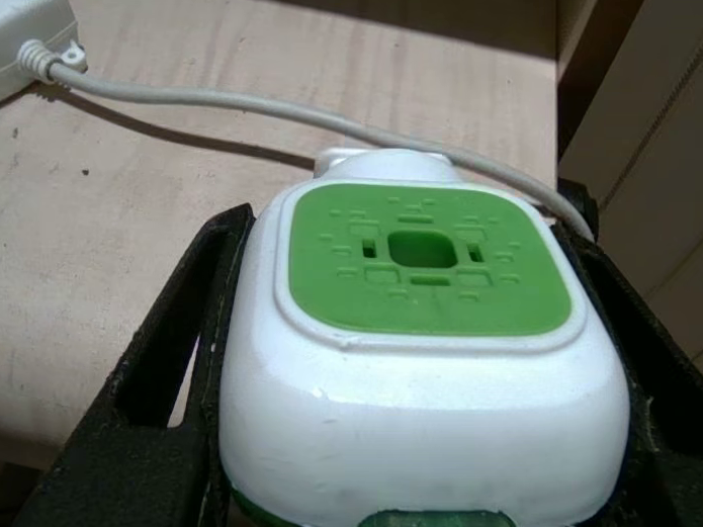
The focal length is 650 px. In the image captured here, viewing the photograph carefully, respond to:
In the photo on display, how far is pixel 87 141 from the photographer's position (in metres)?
0.239

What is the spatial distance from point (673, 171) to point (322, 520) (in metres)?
0.638

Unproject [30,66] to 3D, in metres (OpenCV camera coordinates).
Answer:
(-0.118, -0.073, 0.239)

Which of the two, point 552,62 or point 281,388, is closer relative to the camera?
point 281,388

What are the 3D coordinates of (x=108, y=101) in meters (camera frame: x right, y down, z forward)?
(-0.094, -0.062, 0.252)

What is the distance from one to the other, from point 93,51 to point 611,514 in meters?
0.259

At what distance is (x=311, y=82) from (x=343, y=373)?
0.212 meters

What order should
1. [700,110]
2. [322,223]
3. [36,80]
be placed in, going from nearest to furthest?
[322,223] < [36,80] < [700,110]

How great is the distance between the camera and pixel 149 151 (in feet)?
0.784

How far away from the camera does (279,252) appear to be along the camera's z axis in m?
0.090

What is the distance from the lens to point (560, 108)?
0.296 meters

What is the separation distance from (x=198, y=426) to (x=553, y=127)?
228 mm

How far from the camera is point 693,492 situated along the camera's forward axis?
7.3 centimetres

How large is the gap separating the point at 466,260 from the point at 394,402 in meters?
0.026

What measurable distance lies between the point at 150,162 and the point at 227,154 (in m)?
0.028

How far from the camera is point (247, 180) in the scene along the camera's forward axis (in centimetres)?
23.2

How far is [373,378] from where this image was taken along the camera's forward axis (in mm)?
75

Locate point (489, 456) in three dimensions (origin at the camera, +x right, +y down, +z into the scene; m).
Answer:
(0.015, 0.022, 0.074)

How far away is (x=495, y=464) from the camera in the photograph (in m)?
0.074

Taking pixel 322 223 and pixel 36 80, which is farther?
pixel 36 80

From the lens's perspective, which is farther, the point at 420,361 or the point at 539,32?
the point at 539,32

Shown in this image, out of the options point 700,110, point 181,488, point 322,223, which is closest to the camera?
point 181,488

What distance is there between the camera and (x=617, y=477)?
84 millimetres
